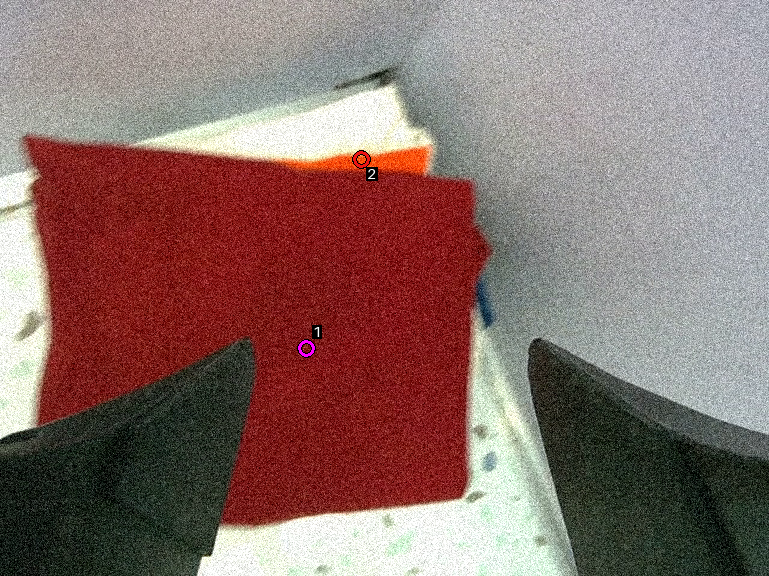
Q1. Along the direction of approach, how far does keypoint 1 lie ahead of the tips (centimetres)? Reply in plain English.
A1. To be level with keypoint 1, the gripper must still advance 7.7 cm.

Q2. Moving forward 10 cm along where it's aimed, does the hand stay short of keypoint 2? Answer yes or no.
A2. Yes

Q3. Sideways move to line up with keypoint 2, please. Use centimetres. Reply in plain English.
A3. The left/right displacement of keypoint 2 relative to the tool tip is 2.1 cm left.

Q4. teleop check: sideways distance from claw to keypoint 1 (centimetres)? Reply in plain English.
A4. The left/right displacement of keypoint 1 relative to the tool tip is 5.2 cm left.

